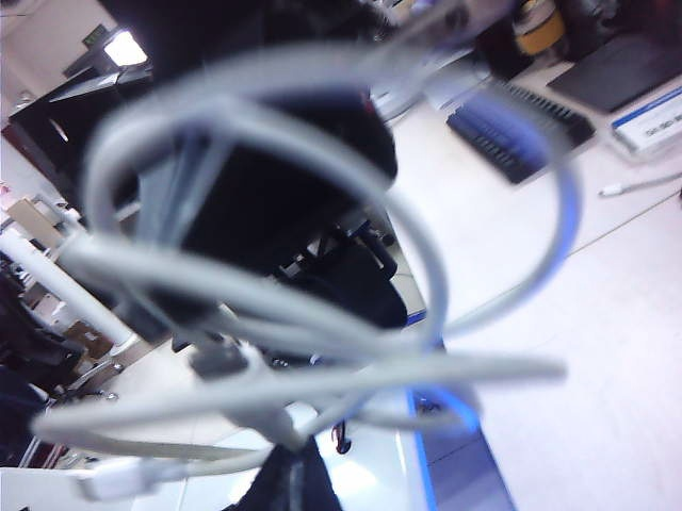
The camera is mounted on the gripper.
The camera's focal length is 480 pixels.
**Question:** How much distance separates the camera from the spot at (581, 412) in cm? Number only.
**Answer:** 41

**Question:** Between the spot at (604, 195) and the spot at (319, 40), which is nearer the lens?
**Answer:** spot at (319, 40)

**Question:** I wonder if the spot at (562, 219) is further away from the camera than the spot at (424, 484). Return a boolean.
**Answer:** true

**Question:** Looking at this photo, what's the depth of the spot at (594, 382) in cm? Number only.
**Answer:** 43

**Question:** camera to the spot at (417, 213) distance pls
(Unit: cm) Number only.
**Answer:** 85

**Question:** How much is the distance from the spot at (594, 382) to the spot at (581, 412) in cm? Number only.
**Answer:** 3

